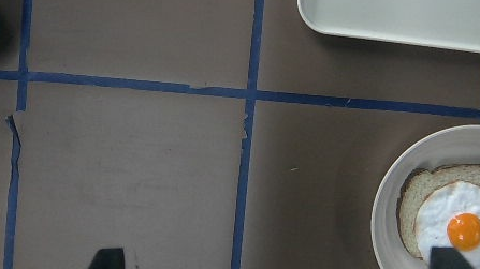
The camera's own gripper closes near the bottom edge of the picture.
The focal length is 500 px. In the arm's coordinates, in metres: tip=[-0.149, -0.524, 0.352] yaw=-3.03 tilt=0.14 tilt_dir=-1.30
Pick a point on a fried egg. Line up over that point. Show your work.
Fried egg: pixel (461, 217)
Going straight down, the gripper lands at: (257, 146)
Offset right in the picture ≈ 0.196 m
Offset up in the picture ≈ -0.069 m
Picture right, in the arm's axes = (cos(yaw), sin(yaw)) = (cos(-3.03), sin(-3.03)) = (-0.994, -0.111)
Picture up, in the arm's axes = (-sin(yaw), cos(yaw)) = (0.111, -0.994)
Move = offset right * picture right + offset up * picture up = 0.196 * (-0.994, -0.111) + (-0.069) * (0.111, -0.994) = (-0.202, 0.047) m
New position = tip + move = (-0.149, -0.524) + (-0.202, 0.047) = (-0.351, -0.477) m
Distance to move = sqrt((-0.202)^2 + 0.047^2) = 0.207 m
Lined up to begin with (within 0.02 m)? 0.207 >= 0.02, so no
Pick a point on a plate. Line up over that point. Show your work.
Plate: pixel (468, 144)
Going straight down, the gripper lands at: (257, 146)
Offset right in the picture ≈ 0.211 m
Offset up in the picture ≈ 0.000 m
Picture right, in the arm's axes = (cos(yaw), sin(yaw)) = (cos(-3.03), sin(-3.03)) = (-0.994, -0.111)
Picture up, in the arm's axes = (-sin(yaw), cos(yaw)) = (0.111, -0.994)
Move = offset right * picture right + offset up * picture up = 0.211 * (-0.994, -0.111) + 0.000 * (0.111, -0.994) = (-0.210, -0.023) m
New position = tip + move = (-0.149, -0.524) + (-0.210, -0.023) = (-0.359, -0.547) m
Distance to move = sqrt((-0.210)^2 + (-0.023)^2) = 0.211 m
Lined up to begin with (within 0.02 m)? 0.211 >= 0.02, so no
